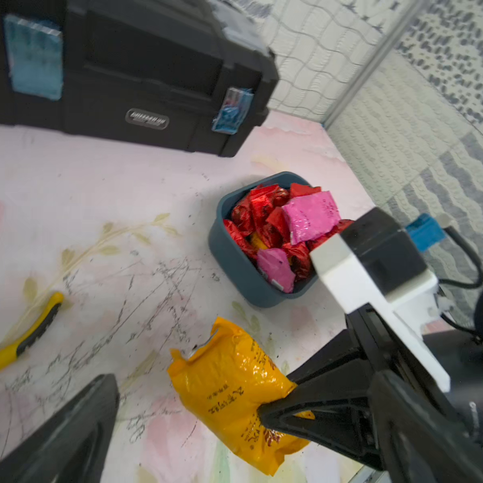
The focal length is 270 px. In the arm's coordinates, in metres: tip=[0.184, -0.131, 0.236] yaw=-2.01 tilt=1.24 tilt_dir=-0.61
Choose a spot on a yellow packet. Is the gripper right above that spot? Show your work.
Yellow packet: pixel (229, 379)
Going straight down, the gripper lands at: (138, 453)
Offset right in the picture ≈ 0.025 m
Offset up in the picture ≈ 0.024 m
Picture right, in the arm's axes = (cos(yaw), sin(yaw)) = (cos(-2.01), sin(-2.01)) = (-0.425, -0.905)
Picture up, in the arm's axes = (-sin(yaw), cos(yaw)) = (0.905, -0.425)
Move = offset right * picture right + offset up * picture up = 0.025 * (-0.425, -0.905) + 0.024 * (0.905, -0.425) = (0.011, -0.033) m
Target = tip + move = (0.184, -0.131) + (0.011, -0.033) = (0.195, -0.164) m
Length of the move = sqrt(0.011^2 + (-0.033)^2) = 0.035 m
Lined up (within 0.02 m)? 0.035 >= 0.02, so no
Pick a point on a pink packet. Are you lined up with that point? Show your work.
Pink packet: pixel (312, 215)
Going straight down, the gripper lands at: (138, 453)
Offset right in the picture ≈ 0.168 m
Offset up in the picture ≈ 0.261 m
Picture right, in the arm's axes = (cos(yaw), sin(yaw)) = (cos(-2.01), sin(-2.01)) = (-0.425, -0.905)
Picture up, in the arm's axes = (-sin(yaw), cos(yaw)) = (0.905, -0.425)
Move = offset right * picture right + offset up * picture up = 0.168 * (-0.425, -0.905) + 0.261 * (0.905, -0.425) = (0.165, -0.263) m
Target = tip + move = (0.184, -0.131) + (0.165, -0.263) = (0.349, -0.394) m
Length of the move = sqrt(0.165^2 + (-0.263)^2) = 0.310 m
Lined up (within 0.02 m)? 0.310 >= 0.02, so no
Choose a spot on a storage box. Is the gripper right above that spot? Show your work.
Storage box: pixel (149, 62)
Going straight down, the gripper lands at: (138, 453)
Offset right in the picture ≈ -0.100 m (as if seen from straight overhead; perspective puts the point's pixel right of the landing spot)
Offset up in the picture ≈ 0.354 m
Picture right, in the arm's axes = (cos(yaw), sin(yaw)) = (cos(-2.01), sin(-2.01)) = (-0.425, -0.905)
Picture up, in the arm's axes = (-sin(yaw), cos(yaw)) = (0.905, -0.425)
Move = offset right * picture right + offset up * picture up = -0.100 * (-0.425, -0.905) + 0.354 * (0.905, -0.425) = (0.363, -0.060) m
Target = tip + move = (0.184, -0.131) + (0.363, -0.060) = (0.547, -0.191) m
Length of the move = sqrt(0.363^2 + (-0.060)^2) = 0.368 m
Lined up (within 0.02 m)? 0.368 >= 0.02, so no
